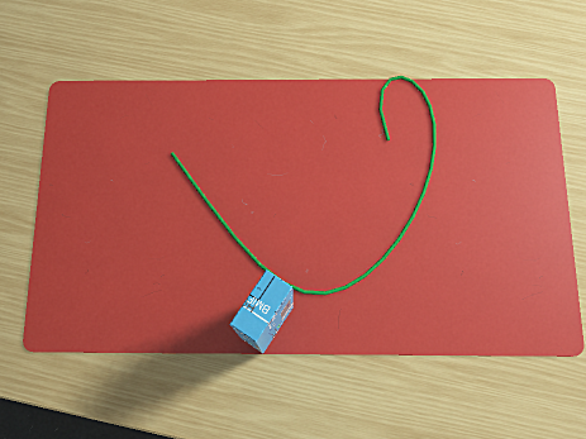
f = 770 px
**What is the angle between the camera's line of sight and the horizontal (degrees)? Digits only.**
77

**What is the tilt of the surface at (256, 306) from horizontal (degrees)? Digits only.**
0

